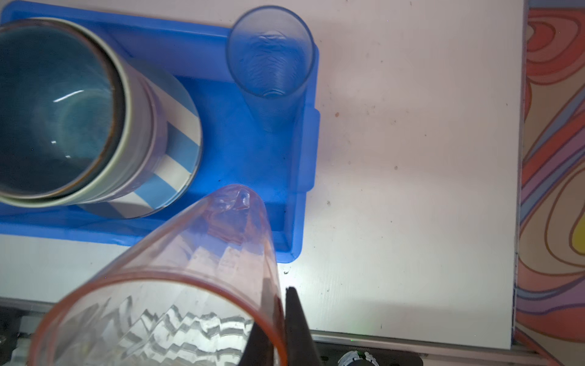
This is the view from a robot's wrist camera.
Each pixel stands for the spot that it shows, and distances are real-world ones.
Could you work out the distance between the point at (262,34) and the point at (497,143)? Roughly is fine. around 412 mm
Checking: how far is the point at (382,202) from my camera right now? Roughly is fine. around 331 mm
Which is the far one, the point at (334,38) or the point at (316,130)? the point at (334,38)
